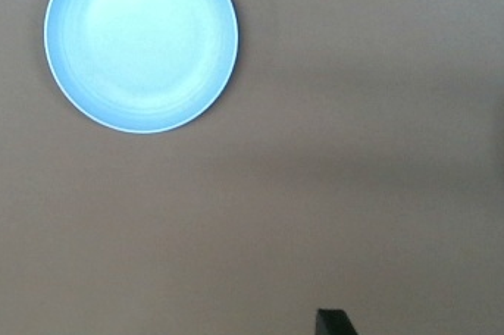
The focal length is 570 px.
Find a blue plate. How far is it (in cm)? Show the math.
Location: (141, 34)
Edges: (43, 35), (238, 35)
Span in the image = 238 - 43 = 195 px
Actual span ~ 20.1 cm
Distance from the camera = focal length * actual span / span in the image = 570 * 20.1 / 195 = 58.8 cm
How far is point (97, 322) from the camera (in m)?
0.697
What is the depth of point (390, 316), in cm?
67.7
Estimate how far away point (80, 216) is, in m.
0.662
